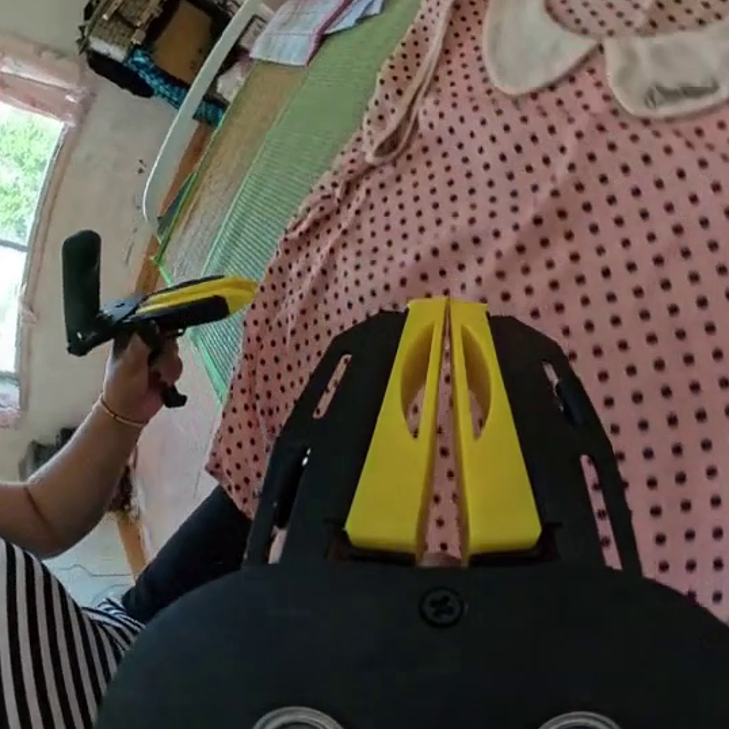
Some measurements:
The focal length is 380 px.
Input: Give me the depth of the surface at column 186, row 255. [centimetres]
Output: 75.4 cm
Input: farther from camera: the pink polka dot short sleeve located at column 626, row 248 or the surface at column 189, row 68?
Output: the surface at column 189, row 68
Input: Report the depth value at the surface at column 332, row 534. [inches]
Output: 2.6 in
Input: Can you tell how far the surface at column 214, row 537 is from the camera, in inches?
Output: 19.7 in
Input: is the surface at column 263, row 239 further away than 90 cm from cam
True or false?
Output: false
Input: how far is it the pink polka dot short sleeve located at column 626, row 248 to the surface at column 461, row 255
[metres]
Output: 0.132 m
